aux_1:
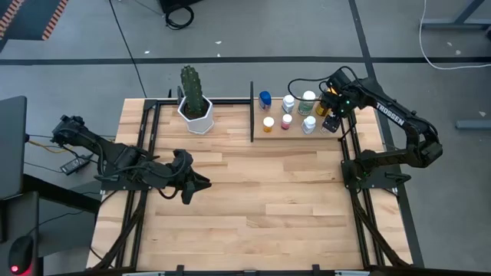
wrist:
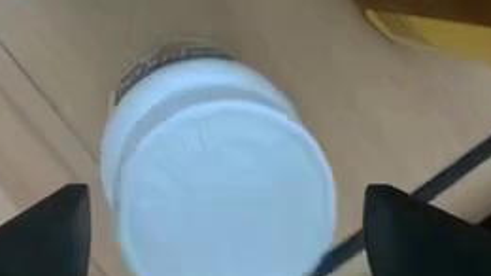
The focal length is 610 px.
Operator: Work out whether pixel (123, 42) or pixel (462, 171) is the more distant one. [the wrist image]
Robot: pixel (462, 171)
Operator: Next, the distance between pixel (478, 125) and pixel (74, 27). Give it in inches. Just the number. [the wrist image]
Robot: 5.8
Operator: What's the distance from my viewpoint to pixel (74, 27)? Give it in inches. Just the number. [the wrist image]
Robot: 7.7
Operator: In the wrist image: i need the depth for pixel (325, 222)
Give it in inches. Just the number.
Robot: 4.3
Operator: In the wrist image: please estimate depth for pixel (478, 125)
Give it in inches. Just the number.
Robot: 9.1
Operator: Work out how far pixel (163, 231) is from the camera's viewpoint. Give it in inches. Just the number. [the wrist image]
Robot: 4.1
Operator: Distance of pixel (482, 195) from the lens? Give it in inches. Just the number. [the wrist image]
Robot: 11.3
